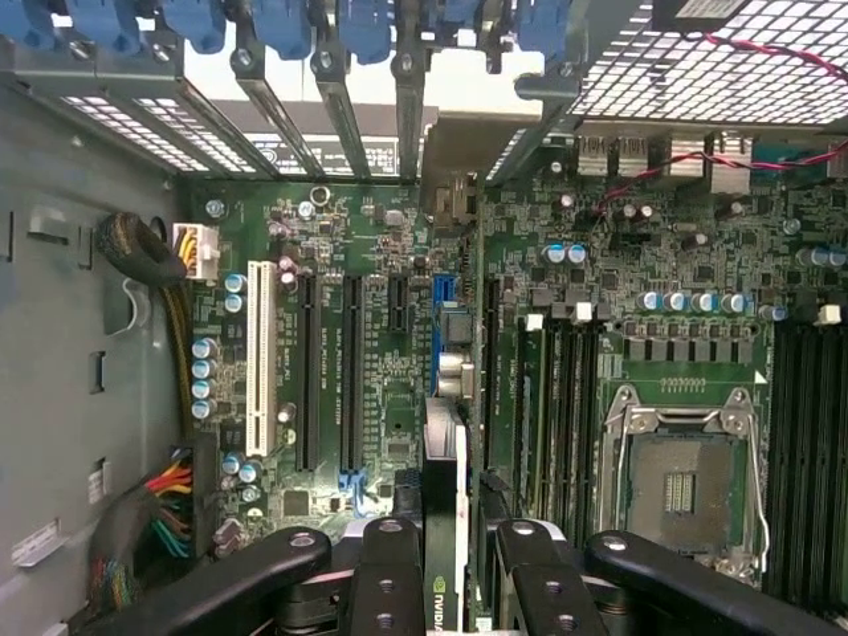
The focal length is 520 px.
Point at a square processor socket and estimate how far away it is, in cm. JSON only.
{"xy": [683, 484], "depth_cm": 24.8}
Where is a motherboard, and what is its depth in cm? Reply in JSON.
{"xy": [384, 239], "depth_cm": 24.1}
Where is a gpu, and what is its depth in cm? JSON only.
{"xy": [443, 484], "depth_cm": 12.9}
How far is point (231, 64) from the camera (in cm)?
13.1
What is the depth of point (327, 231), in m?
0.240
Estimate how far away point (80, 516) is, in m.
0.173
